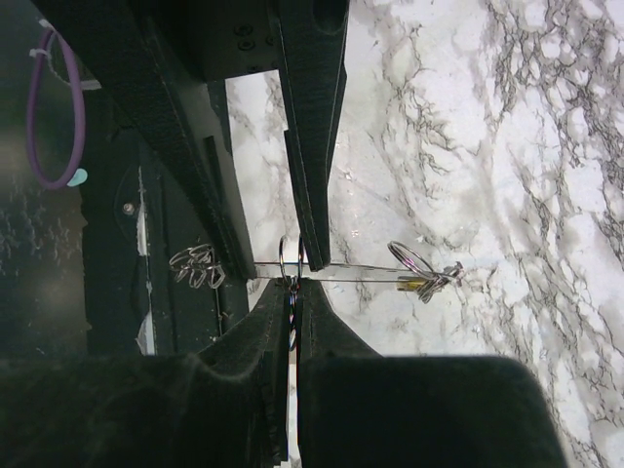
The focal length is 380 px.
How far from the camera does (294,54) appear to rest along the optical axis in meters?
0.091

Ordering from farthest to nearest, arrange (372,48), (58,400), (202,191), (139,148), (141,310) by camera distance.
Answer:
1. (372,48)
2. (139,148)
3. (141,310)
4. (202,191)
5. (58,400)

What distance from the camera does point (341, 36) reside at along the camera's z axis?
0.090 meters

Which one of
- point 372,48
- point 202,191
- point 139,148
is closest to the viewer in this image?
point 202,191

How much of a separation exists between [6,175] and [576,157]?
58.9cm

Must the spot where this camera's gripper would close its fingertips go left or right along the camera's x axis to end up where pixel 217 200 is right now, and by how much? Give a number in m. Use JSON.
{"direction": "left", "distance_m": 0.023}

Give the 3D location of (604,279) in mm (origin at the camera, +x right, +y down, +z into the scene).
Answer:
(288, 42, 377)

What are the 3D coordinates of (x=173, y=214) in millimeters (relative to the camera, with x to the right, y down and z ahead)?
(-142, -23, 381)

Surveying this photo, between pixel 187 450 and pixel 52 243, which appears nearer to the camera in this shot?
pixel 187 450

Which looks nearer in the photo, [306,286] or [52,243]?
[306,286]

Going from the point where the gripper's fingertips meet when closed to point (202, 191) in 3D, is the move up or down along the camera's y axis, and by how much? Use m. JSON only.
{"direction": "up", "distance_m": 0.033}

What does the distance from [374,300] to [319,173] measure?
278 millimetres

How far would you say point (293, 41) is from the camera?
0.089m

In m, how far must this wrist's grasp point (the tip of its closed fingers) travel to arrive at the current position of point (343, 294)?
0.227

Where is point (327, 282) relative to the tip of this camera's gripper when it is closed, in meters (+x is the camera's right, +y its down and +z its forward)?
(0.018, 0.025, 0.224)

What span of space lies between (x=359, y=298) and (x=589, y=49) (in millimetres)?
376

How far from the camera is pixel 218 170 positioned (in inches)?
4.74

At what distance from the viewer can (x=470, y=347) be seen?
0.364m

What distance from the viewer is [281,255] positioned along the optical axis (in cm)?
37.2

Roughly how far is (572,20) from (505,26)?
77 millimetres

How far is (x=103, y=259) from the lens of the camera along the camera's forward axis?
1.218 ft

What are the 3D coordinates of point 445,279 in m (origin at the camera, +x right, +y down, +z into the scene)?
(0.127, 0.041, 0.372)

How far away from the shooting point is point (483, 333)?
36.7cm

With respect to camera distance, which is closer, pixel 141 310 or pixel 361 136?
pixel 141 310

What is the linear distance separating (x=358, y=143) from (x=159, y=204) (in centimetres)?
21.1

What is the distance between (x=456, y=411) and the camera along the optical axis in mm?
30

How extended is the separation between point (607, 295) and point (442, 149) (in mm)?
218
